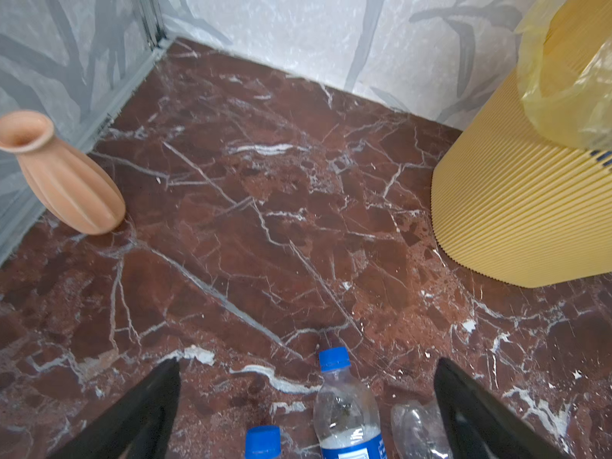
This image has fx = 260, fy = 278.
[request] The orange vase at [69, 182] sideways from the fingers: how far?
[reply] 20.7 centimetres to the left, approximately.
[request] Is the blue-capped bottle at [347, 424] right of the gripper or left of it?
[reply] I'm going with right.
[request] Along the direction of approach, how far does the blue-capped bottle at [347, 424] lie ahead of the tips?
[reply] 6.5 centimetres forward.
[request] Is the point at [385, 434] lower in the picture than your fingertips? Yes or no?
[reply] Yes.
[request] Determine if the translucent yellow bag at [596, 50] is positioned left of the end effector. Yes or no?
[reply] No.
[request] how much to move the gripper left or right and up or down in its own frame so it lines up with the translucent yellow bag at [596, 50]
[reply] Go 19.8 centimetres to the right and 11.0 centimetres up.
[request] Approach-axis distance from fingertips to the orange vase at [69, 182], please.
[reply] Estimated 16.2 centimetres.
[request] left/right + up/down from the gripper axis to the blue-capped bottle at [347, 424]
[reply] The alignment correction needed for the blue-capped bottle at [347, 424] in the tool frame is 3.7 centimetres to the right and 15.2 centimetres down.
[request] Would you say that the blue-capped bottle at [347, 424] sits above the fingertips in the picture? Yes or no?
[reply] No.
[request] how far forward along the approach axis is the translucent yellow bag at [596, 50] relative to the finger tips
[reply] 14.0 centimetres.
